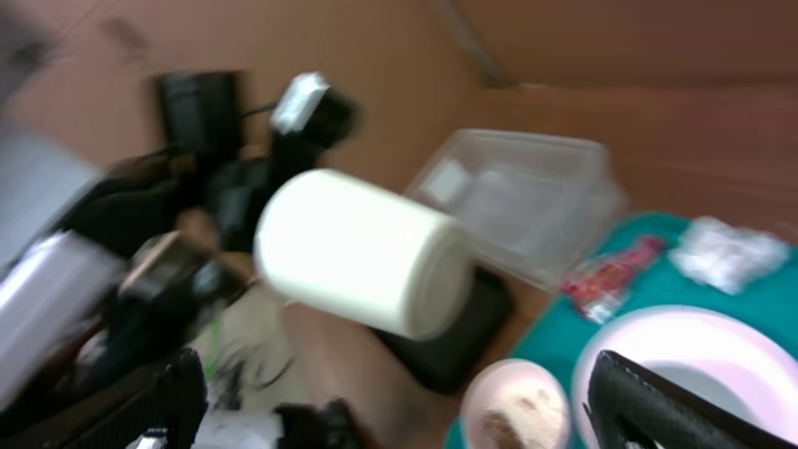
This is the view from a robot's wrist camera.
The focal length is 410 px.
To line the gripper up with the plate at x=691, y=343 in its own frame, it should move 29.2 centimeters to the right and 20.2 centimeters down.
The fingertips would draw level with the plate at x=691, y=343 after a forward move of 24.2 centimeters.
